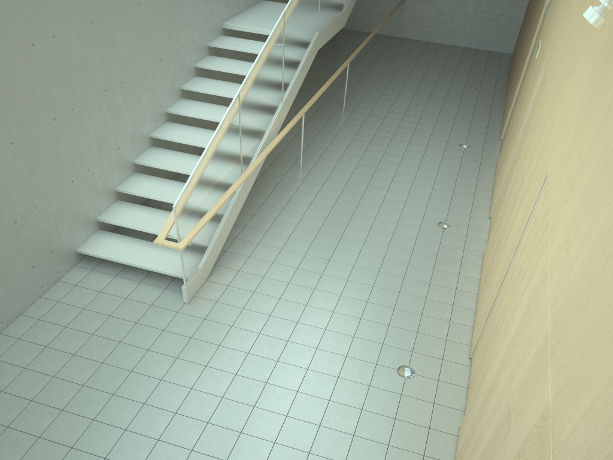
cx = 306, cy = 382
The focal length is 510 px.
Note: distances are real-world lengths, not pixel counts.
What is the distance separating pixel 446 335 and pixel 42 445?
4.15 meters

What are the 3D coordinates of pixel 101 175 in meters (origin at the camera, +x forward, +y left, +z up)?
(6.13, 2.47, 2.49)

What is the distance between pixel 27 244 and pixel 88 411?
2048mm

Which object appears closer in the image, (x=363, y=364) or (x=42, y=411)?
(x=42, y=411)

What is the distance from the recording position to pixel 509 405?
3017 millimetres

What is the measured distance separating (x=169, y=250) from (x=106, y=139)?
4.88ft

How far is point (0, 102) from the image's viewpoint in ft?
14.9

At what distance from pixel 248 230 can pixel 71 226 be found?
218cm

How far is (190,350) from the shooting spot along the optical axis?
5246mm

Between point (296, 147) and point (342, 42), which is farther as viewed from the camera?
point (342, 42)

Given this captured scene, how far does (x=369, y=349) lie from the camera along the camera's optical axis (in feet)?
17.7

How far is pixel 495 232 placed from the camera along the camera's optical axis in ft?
20.3

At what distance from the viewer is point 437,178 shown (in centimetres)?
821

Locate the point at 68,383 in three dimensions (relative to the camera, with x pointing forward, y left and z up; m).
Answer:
(4.85, 2.27, -0.01)

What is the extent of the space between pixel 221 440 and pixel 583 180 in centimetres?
328

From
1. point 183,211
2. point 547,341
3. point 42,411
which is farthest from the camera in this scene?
point 183,211

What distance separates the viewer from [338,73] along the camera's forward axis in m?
8.81

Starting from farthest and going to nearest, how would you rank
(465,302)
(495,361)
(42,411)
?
(465,302)
(42,411)
(495,361)

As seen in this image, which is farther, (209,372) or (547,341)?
(209,372)

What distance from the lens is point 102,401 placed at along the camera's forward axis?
473 centimetres

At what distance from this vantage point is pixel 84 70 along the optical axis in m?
5.41

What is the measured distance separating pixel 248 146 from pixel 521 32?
986 cm

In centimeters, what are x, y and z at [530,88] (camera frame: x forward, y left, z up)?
(669, -294, 385)
